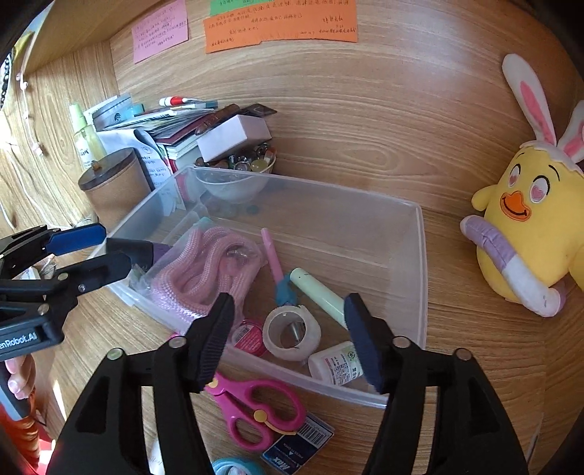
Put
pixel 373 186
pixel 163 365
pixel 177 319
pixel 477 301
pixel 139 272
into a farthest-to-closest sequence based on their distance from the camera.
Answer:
pixel 373 186 > pixel 477 301 > pixel 139 272 > pixel 177 319 > pixel 163 365

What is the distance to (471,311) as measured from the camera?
16.9cm

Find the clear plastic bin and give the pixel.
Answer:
(420, 256)

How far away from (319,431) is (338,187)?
19.7cm

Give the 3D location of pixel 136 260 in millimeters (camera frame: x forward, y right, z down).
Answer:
(151, -120, 14)

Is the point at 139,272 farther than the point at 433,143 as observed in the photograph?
No

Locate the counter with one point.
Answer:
(475, 347)

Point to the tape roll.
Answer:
(292,333)

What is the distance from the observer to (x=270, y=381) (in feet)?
0.455

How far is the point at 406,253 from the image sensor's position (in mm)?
171

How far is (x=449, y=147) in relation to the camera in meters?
0.211

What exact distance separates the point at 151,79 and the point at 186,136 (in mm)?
197

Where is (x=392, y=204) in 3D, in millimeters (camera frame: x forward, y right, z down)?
(181, 92, -34)

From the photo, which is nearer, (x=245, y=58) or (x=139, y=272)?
(x=139, y=272)

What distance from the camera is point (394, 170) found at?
0.267 m

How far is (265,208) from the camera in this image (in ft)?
0.823

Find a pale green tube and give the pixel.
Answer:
[321,292]

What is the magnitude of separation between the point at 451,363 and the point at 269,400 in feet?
0.416

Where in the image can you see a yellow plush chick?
[529,234]

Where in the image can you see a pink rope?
[204,270]

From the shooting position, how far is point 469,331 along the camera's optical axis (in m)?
0.155

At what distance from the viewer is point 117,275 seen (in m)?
0.114

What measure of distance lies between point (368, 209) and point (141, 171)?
277mm
